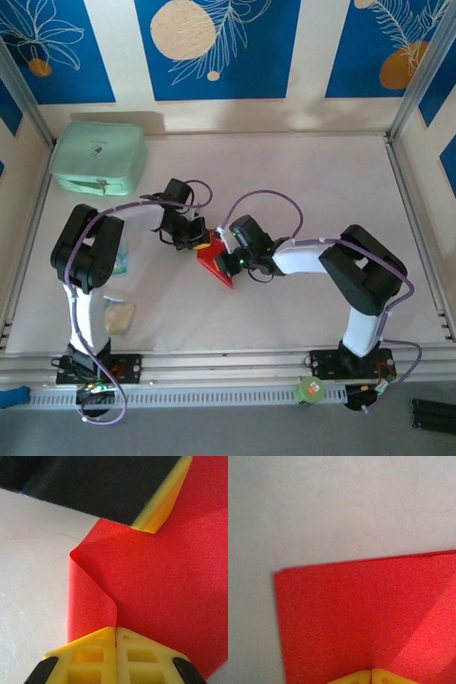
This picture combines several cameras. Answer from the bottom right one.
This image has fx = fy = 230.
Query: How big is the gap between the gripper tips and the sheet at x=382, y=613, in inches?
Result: 1.2 in
